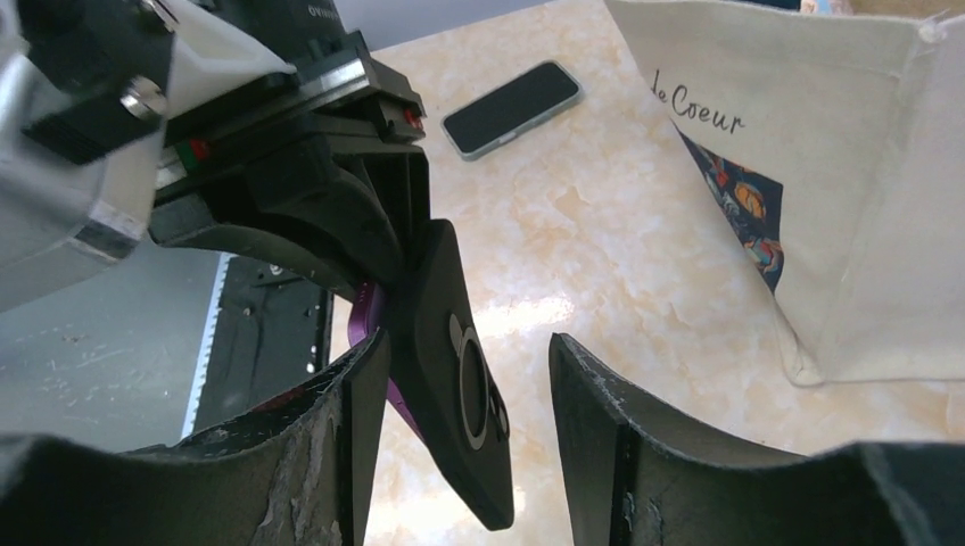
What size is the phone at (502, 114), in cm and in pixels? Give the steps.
Actual span ≈ 15.1 cm
Endpoints: (452, 143), (571, 76)
Span in the image = √((571 − 452)² + (143 − 76)²) = 137 px
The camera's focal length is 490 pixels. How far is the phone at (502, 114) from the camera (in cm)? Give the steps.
Distance from the camera = focal length × actual span / span in the image = 490 × 15.1 / 137 = 54.0 cm
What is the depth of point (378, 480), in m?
0.39
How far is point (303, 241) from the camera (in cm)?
15.9
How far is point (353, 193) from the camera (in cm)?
13.5
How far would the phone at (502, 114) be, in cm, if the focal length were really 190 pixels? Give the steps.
Distance from the camera = focal length × actual span / span in the image = 190 × 15.1 / 137 = 20.9 cm
